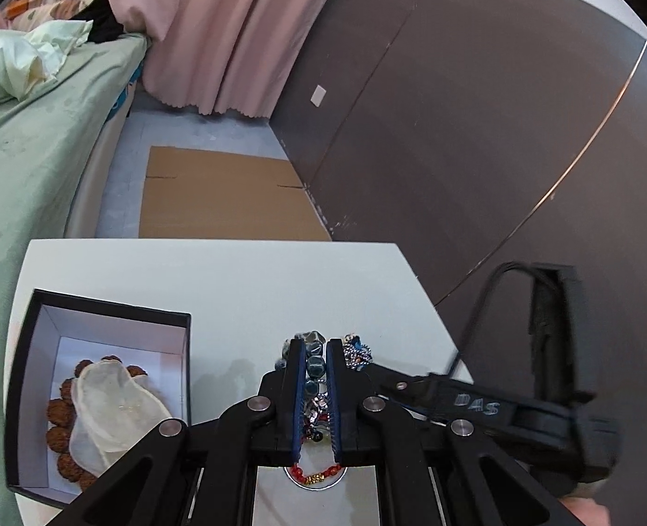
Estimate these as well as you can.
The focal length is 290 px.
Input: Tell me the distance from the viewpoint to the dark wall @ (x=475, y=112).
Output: 578 millimeters.
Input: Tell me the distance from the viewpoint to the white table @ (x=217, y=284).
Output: 231 millimeters.
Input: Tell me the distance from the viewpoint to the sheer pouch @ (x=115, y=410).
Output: 107 millimeters.
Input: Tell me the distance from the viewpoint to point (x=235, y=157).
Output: 1180 millimeters.
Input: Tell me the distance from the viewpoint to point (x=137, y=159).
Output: 907 millimeters.
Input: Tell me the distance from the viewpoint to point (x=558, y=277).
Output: 123 millimeters.
